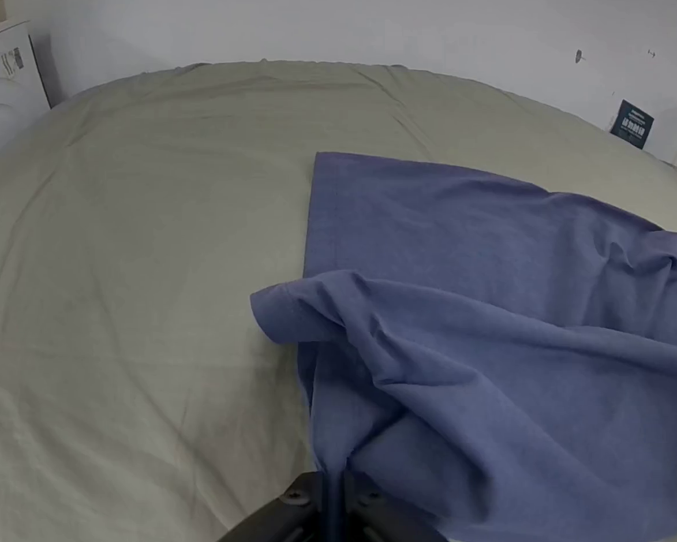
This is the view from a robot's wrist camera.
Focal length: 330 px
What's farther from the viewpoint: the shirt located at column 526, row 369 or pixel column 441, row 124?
pixel column 441, row 124

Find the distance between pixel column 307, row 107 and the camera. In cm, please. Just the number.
41.5

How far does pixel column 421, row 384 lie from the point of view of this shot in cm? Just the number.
14.2

